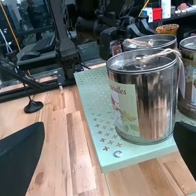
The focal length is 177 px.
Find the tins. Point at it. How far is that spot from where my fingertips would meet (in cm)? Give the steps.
Where the fingertips would meet: pixel (113, 129), depth ≈ 10.9 cm
Tins: pixel (144, 94), depth ≈ 17.1 cm
Forward = object depth - fingertip depth = 17.1 - 10.9 = 6.2 cm
Right of the fingertips ≈ 3.6 cm
Down from the fingertips ≈ -2.3 cm
Distance = √(forward² + right² + down²) = √(6.2² + 3.6² + (-2.3)²) = 7.5 cm
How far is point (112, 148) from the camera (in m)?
0.209
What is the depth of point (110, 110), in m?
0.280
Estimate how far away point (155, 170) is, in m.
0.329
